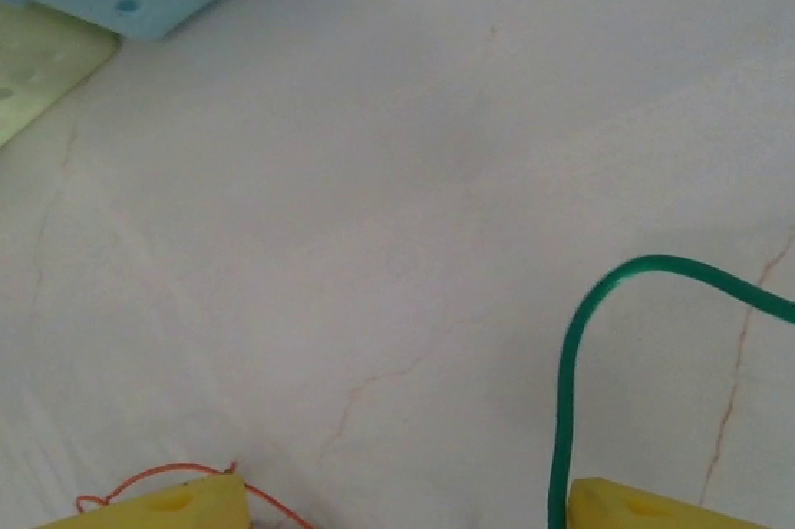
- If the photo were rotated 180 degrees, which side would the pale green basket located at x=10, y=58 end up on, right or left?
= right
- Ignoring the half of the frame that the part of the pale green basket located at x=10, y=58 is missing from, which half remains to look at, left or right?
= left
